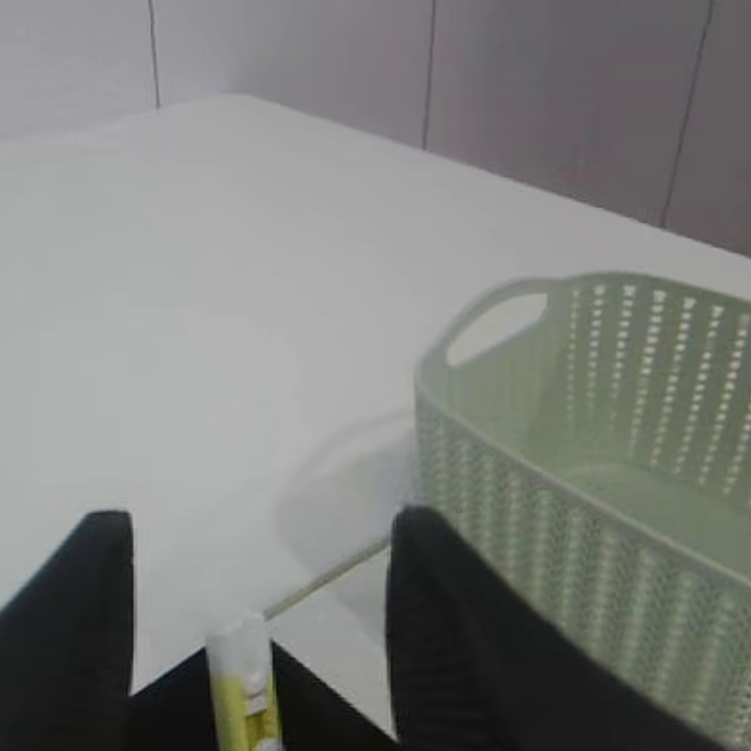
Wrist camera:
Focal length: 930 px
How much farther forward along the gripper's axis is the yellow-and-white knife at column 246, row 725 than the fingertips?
I'd say 64 mm.
